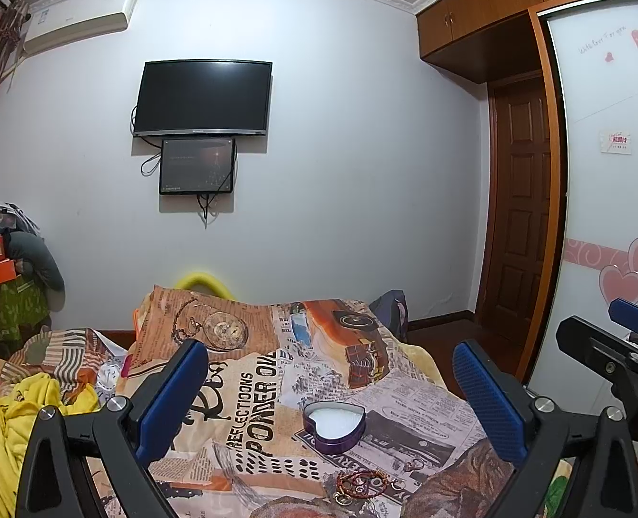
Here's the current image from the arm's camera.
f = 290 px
Of the spot at pixel (449,159) and the spot at pixel (225,52), nearest the camera position is the spot at pixel (225,52).
As far as I can tell, the spot at pixel (296,296) is 174 centimetres from the camera.
The distance from the camera to the spot at pixel (346,317) is 96 centimetres.
As far as I can tell, the spot at pixel (417,268) is 200 centimetres from the camera.
Comparing the spot at pixel (535,345) with the spot at pixel (344,358), the object at greater depth is the spot at pixel (535,345).
